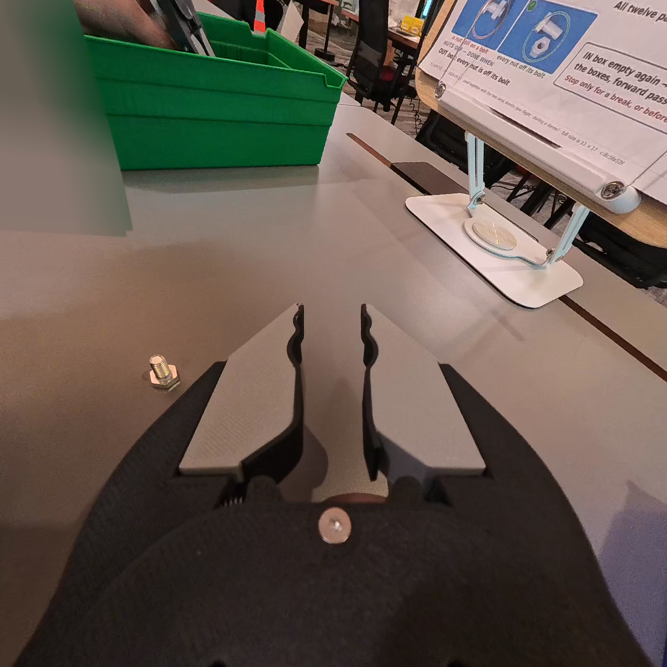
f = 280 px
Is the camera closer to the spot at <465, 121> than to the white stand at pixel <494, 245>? yes
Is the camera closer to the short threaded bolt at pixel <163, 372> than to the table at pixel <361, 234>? yes
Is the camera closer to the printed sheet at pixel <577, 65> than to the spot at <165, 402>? no
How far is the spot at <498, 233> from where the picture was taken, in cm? 38.2 centimeters
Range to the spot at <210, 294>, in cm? 22.0 centimeters
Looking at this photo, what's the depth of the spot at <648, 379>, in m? 0.282 meters
